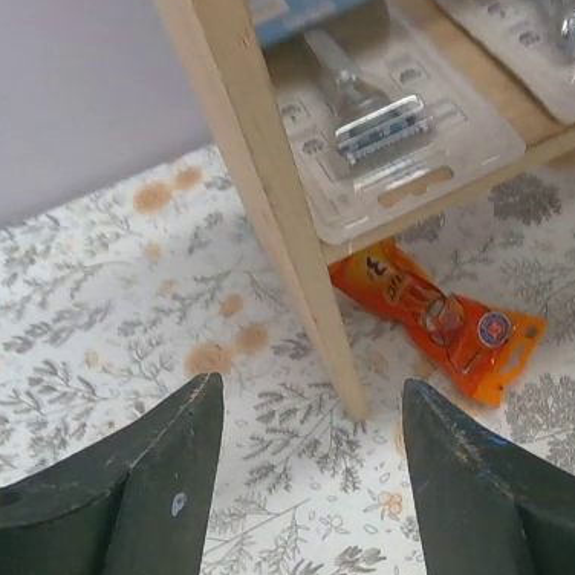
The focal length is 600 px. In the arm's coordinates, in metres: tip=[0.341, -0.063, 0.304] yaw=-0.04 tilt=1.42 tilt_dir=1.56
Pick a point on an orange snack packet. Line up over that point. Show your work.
Orange snack packet: at (484, 343)
Where the gripper would land: (385, 568)
Gap right in the picture ~ 0.079 m
Gap up in the picture ~ 0.143 m
Picture right, in the arm's axes = (cos(yaw), sin(yaw)) = (cos(-0.04), sin(-0.04)) = (0.999, -0.040)
Picture up, in the arm's axes = (-sin(yaw), cos(yaw)) = (0.040, 0.999)
Move = gap right * picture right + gap up * picture up = 0.079 * (0.999, -0.040) + 0.143 * (0.040, 0.999) = (0.085, 0.140) m
New position = tip + move = (0.341, -0.063) + (0.085, 0.140) = (0.426, 0.077) m
Distance to move = sqrt(0.085**2 + 0.140**2) = 0.164 m
Lined up before the move (within 0.02 m)? 0.164 >= 0.02, so no
